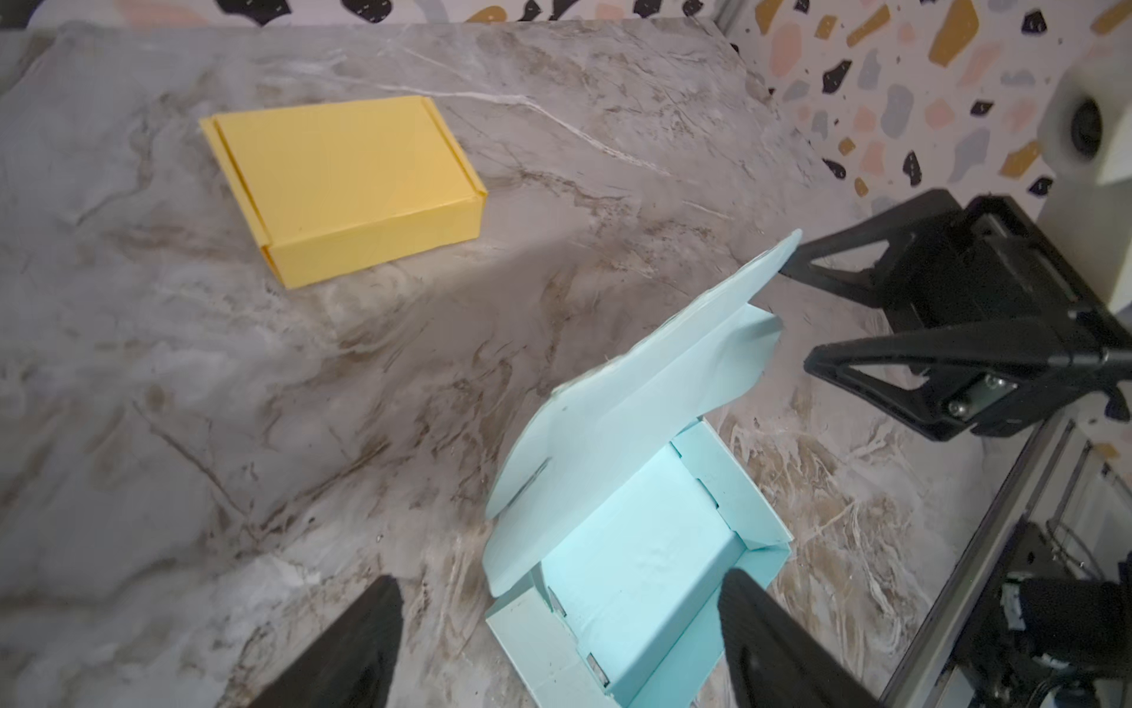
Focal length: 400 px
Prompt: The yellow box at (355,183) should sit in the middle of the final image. Trimming is not allowed, only adding canvas: which side, right or left?
Response: left

Prompt: If an object at the centre and the yellow box at (355,183) were listed from right to left, would the yellow box at (355,183) be listed after or before the centre object?
Response: after

